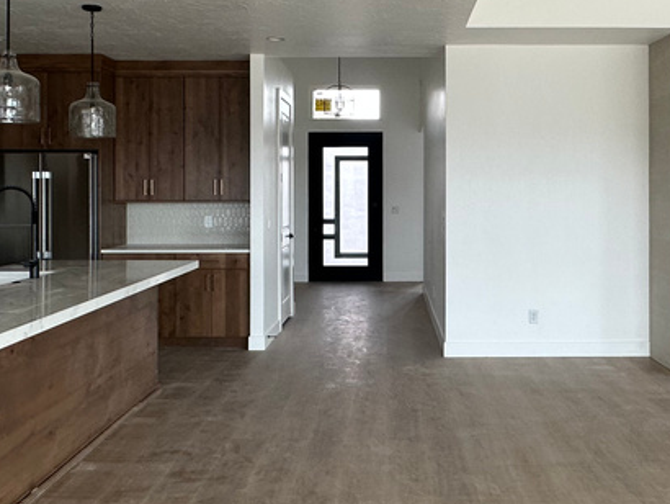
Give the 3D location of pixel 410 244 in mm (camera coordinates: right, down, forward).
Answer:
(1125, -146, 11347)

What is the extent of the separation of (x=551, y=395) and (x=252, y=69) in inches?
140

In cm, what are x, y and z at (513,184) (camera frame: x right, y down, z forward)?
(142, -55, 609)

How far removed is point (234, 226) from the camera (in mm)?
7385

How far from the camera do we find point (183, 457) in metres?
4.06

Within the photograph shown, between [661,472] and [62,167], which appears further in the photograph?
[62,167]

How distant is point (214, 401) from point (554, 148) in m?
3.14

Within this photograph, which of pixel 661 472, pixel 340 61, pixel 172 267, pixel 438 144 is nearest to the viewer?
pixel 661 472

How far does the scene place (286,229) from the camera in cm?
815

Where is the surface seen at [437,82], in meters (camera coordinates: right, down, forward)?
(0.94, -1.56, 7.04)

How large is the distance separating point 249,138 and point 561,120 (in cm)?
270

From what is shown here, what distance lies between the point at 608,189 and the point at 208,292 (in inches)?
133

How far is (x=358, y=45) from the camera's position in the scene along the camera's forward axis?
20.3 ft

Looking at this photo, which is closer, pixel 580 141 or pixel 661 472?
pixel 661 472

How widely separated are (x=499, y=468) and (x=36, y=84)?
277 centimetres

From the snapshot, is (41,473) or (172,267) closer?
(41,473)

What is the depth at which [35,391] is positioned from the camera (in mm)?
3632

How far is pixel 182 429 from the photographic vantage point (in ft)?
14.9

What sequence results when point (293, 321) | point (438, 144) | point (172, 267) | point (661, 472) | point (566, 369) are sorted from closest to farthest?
point (661, 472) < point (172, 267) < point (566, 369) < point (438, 144) < point (293, 321)

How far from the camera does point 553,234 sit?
6.09 meters

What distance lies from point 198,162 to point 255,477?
3.88 meters

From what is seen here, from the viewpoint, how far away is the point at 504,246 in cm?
615

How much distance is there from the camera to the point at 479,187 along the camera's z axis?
6126 millimetres
